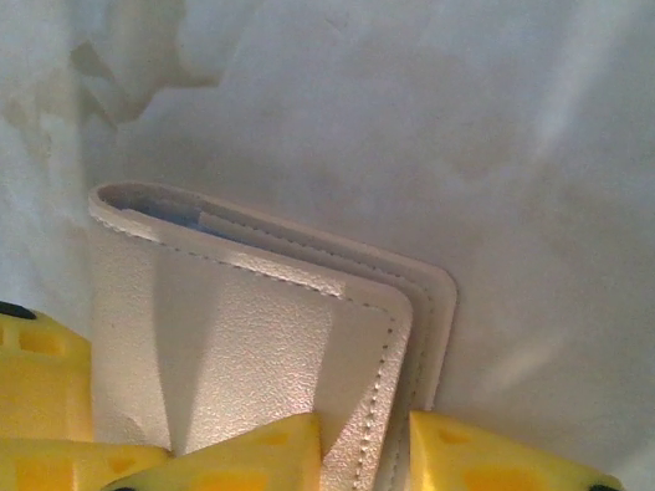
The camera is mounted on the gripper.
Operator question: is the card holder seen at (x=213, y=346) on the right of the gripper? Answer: no
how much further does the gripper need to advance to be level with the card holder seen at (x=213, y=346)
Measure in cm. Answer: roughly 0.6 cm
